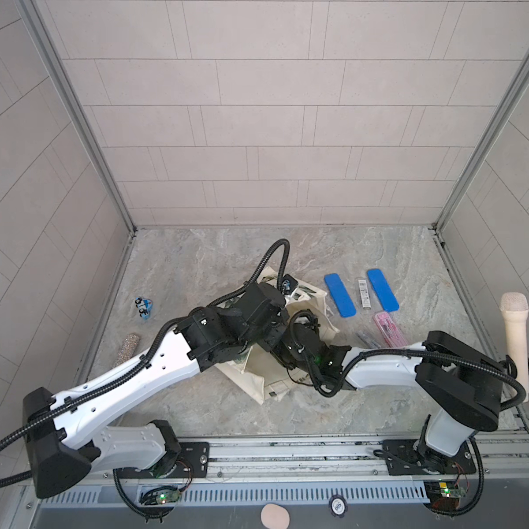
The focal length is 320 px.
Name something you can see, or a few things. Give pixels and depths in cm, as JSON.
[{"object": "round black white button", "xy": [337, 501], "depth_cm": 68.5}, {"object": "small blue white toy", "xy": [145, 306], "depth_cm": 97.0}, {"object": "aluminium rail frame", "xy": [209, 484], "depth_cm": 70.4}]
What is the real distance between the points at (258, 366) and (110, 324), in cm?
46.0
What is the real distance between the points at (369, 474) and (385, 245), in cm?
70.0
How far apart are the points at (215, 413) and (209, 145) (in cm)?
75.7
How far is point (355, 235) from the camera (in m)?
1.194
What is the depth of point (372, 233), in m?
1.196
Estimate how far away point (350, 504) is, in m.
0.687
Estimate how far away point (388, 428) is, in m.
0.784
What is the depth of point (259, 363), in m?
0.822
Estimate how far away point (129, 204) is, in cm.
115.9
